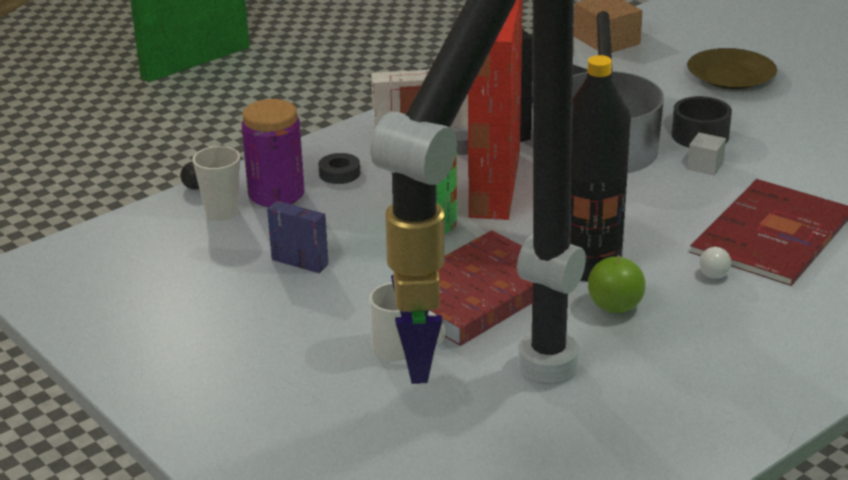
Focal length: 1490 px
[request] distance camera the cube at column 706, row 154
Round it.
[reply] Around 2.2 meters
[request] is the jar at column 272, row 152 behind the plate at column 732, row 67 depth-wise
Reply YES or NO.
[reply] NO
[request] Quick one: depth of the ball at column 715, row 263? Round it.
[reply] Around 2.0 meters
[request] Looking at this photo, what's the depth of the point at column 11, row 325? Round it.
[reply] Around 2.0 meters
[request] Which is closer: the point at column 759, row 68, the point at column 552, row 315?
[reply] The point at column 552, row 315
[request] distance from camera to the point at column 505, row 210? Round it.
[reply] Around 2.2 meters
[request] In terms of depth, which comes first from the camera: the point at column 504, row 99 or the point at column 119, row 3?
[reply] The point at column 504, row 99
